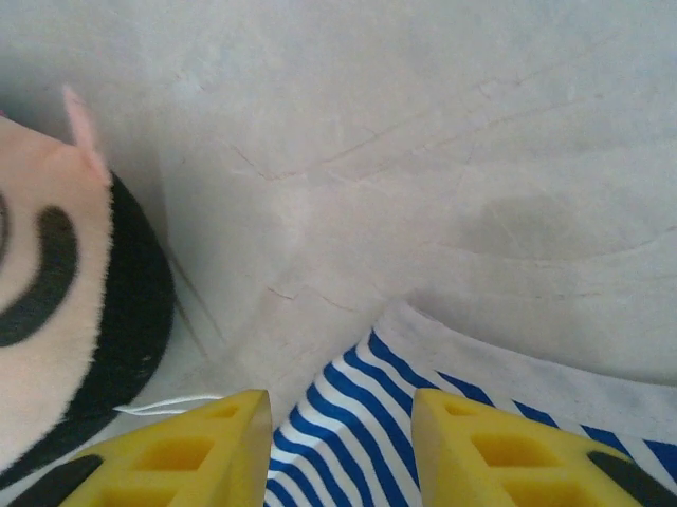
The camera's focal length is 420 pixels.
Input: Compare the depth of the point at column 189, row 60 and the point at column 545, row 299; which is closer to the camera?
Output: The point at column 545, row 299 is closest.
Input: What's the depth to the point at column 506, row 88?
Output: The depth is 0.110 m.
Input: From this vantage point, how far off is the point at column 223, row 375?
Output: The point at column 223, row 375 sits about 0.149 m away.
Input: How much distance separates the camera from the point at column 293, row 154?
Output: Approximately 0.134 m.
